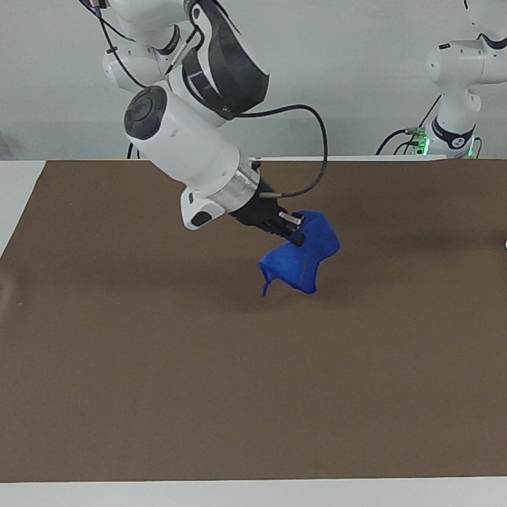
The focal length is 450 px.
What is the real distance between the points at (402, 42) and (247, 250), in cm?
105.6
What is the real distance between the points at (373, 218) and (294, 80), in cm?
87.7
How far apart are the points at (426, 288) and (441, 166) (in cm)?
40.2
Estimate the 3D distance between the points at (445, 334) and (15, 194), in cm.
111.9
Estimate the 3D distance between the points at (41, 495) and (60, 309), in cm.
36.3
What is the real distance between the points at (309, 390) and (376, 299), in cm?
25.3
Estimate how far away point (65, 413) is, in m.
0.84
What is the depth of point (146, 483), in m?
0.77
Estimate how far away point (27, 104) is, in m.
1.76
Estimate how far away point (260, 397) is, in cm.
86.2
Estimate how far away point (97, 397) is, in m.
0.86
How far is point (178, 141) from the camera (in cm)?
52.0
